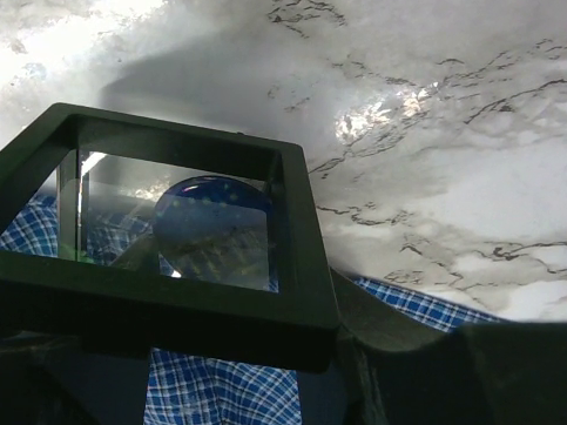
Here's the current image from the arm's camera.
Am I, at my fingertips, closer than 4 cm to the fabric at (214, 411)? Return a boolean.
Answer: false
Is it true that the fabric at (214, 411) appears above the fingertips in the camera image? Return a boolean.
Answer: false
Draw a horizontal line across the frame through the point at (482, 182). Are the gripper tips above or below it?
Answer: below
